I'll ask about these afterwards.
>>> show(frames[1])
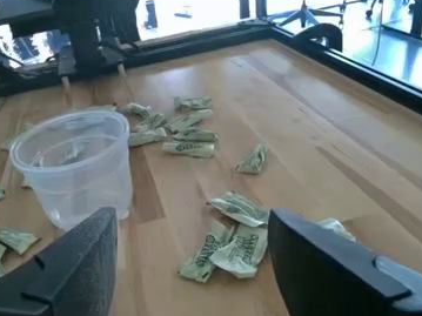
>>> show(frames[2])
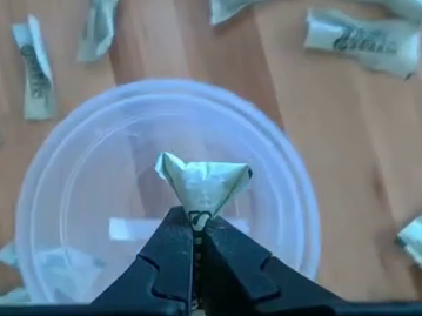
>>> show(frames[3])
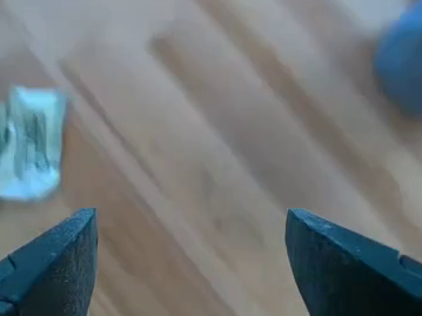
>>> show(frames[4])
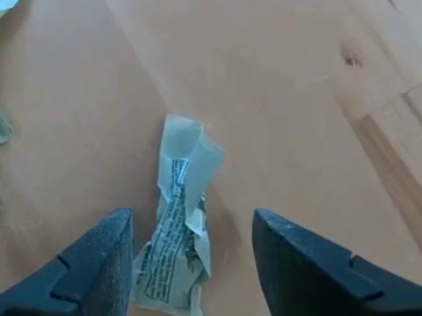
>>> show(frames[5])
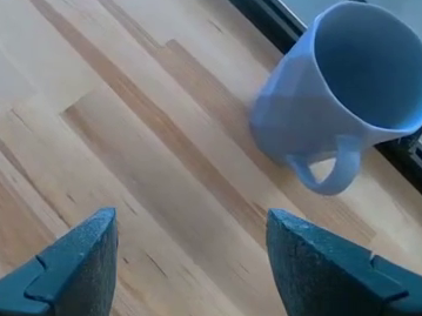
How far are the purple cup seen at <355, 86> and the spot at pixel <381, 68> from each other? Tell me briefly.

roughly 21 millimeters

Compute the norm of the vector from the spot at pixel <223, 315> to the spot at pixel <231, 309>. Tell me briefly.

Close to 7 millimeters.

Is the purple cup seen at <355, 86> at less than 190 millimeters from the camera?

No

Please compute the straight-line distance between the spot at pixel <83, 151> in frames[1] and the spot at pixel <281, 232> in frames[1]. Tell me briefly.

My estimate is 303 millimeters.

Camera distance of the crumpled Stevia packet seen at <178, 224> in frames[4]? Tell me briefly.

Approximately 107 millimeters.

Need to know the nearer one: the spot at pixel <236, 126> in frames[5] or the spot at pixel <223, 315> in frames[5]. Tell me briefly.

the spot at pixel <223, 315> in frames[5]

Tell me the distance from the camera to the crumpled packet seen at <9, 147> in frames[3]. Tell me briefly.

It's 191 millimeters away.

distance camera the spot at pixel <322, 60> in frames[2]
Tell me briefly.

Looks like 223 millimeters.

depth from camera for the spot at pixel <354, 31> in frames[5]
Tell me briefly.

That's 262 millimeters.

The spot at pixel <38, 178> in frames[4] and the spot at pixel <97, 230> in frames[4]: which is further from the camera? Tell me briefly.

The spot at pixel <38, 178> in frames[4] is more distant.

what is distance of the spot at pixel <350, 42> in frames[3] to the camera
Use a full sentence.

The spot at pixel <350, 42> in frames[3] sits about 253 millimeters away.

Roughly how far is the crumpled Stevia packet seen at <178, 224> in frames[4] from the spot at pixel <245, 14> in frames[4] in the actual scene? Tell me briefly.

approx 64 millimeters

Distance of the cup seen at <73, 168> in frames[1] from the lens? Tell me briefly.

It's roughly 285 millimeters from the lens.

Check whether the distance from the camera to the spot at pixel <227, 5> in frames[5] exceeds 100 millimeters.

Yes

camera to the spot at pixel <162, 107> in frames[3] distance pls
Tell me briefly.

It's 219 millimeters away.

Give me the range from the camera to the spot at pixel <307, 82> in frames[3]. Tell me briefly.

243 millimeters or so.

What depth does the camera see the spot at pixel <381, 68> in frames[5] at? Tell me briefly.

274 millimeters.

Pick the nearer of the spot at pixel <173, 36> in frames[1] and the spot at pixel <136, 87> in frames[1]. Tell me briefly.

The spot at pixel <136, 87> in frames[1], it seems.

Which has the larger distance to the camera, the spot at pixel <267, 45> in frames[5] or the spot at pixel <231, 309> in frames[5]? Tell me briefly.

It would be the spot at pixel <267, 45> in frames[5].

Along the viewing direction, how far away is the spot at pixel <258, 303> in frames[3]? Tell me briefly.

Maybe 217 millimeters.

